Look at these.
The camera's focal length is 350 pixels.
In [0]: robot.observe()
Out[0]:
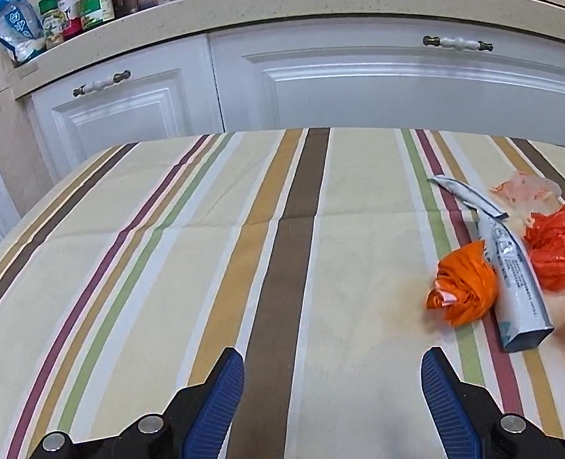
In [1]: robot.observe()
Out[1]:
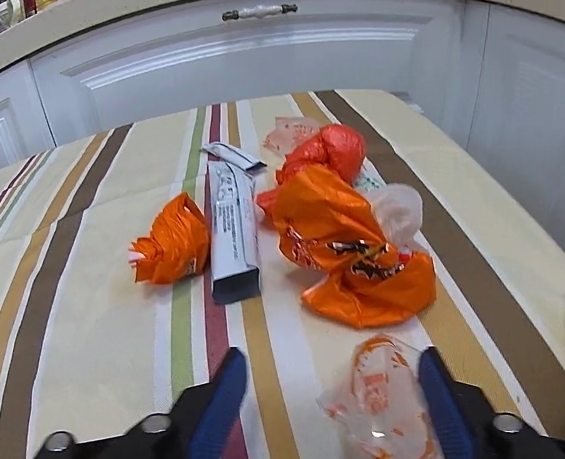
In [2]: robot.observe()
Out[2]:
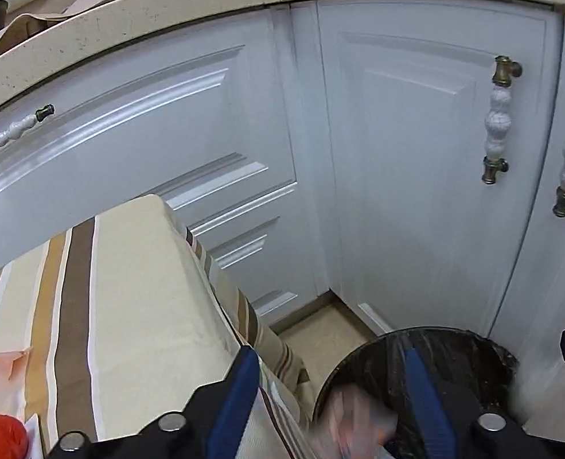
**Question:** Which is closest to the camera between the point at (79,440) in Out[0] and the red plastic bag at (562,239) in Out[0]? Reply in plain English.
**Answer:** The point at (79,440) in Out[0] is closer to the camera.

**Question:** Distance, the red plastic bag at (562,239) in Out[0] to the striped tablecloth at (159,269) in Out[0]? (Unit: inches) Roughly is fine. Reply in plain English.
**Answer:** My estimate is 12 inches.

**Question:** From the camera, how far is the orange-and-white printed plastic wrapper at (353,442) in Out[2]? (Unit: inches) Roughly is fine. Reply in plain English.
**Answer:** I'd say 15 inches.

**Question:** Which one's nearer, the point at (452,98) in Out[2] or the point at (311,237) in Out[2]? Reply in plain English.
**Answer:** The point at (452,98) in Out[2].

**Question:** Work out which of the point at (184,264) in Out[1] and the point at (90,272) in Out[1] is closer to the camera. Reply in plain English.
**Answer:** The point at (184,264) in Out[1] is closer.

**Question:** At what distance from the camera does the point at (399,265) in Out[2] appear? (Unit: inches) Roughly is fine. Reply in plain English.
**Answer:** I'd say 21 inches.

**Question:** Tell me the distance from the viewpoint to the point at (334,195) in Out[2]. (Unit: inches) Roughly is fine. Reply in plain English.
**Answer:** Estimated at 25 inches.

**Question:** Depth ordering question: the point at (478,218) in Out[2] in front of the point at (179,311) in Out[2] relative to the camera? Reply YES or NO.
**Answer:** NO

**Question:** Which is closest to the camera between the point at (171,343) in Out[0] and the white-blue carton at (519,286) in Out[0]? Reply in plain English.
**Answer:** The white-blue carton at (519,286) in Out[0], I think.

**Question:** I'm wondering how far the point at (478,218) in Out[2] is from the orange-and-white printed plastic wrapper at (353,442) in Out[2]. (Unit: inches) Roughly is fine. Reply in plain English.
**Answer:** Close to 12 inches.

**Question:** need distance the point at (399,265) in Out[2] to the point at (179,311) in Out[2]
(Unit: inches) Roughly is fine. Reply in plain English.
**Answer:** About 16 inches apart.

